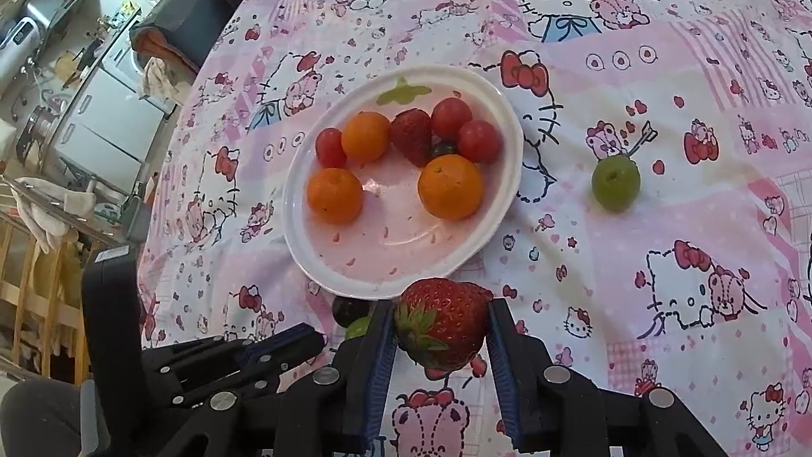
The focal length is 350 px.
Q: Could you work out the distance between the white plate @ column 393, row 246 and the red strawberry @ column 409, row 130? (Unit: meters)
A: Roughly 0.087 m in a straight line.
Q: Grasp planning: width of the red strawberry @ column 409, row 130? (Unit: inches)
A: Roughly 1.3 in.
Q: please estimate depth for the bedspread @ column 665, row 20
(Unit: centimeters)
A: Around 21.3 cm.
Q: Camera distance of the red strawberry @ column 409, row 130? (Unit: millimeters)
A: I'd say 258 mm.
